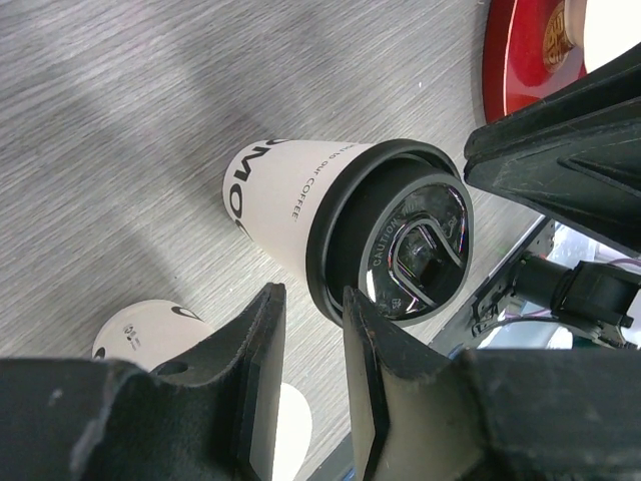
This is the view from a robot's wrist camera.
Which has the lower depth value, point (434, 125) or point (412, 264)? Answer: point (412, 264)
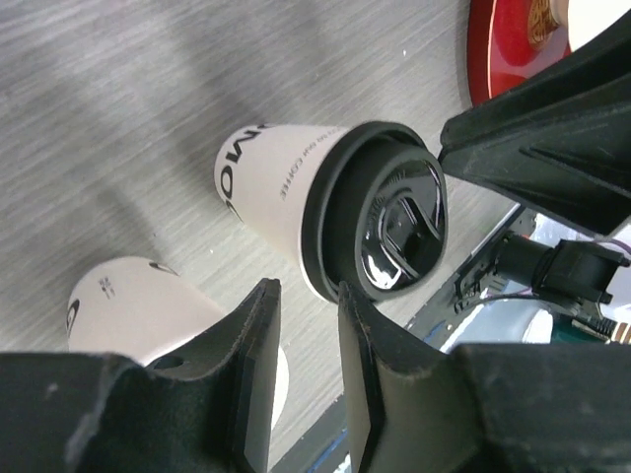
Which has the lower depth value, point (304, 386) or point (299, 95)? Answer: point (299, 95)
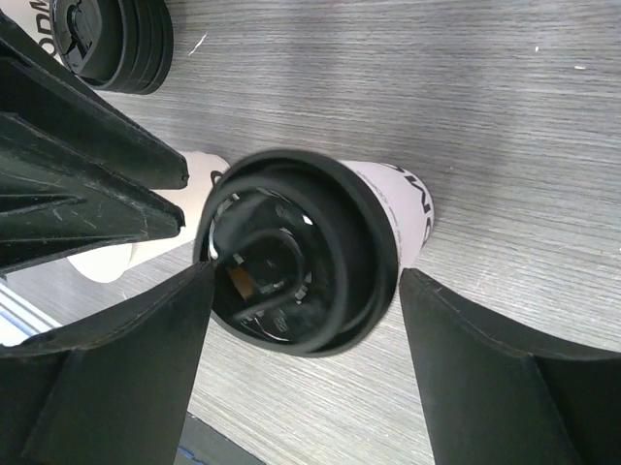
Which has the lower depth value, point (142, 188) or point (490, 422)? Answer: point (490, 422)
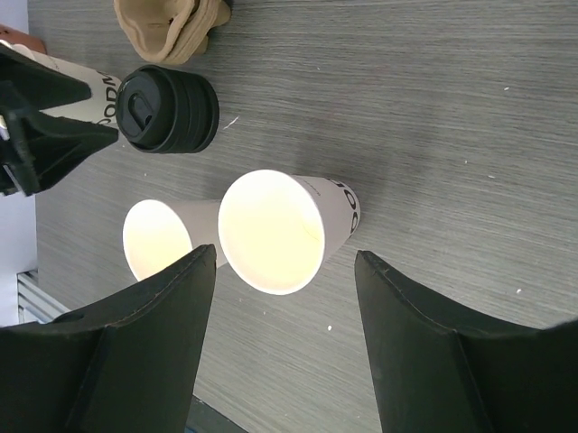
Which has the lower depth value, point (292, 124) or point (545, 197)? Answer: point (545, 197)
